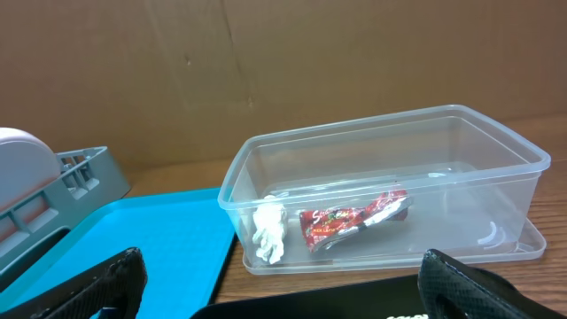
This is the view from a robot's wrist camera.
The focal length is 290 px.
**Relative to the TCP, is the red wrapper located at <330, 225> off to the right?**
yes

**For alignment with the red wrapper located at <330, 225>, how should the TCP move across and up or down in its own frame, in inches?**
right: 1.9 inches; down: 4.5 inches

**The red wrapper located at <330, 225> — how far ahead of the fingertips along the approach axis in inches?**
6.7 inches

